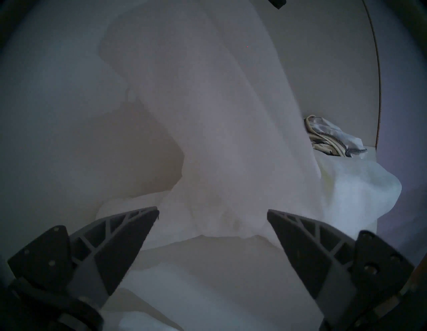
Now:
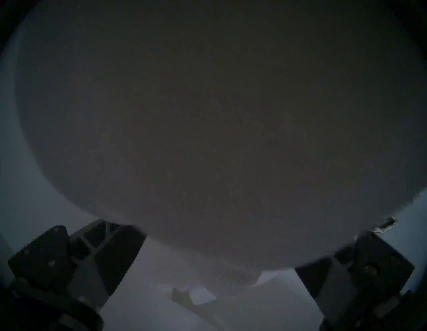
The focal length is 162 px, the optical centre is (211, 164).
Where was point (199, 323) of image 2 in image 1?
[155, 273]
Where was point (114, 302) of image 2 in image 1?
hidden
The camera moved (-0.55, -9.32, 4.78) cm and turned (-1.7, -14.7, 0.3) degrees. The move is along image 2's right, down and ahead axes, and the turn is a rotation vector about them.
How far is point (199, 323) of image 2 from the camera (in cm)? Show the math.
In image 1: (155, 273)
Lens distortion: too large to triangulate
Depth ≈ 23.3 cm
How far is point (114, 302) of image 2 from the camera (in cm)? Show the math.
In image 1: hidden, so can't triangulate
Depth ≈ 30.5 cm
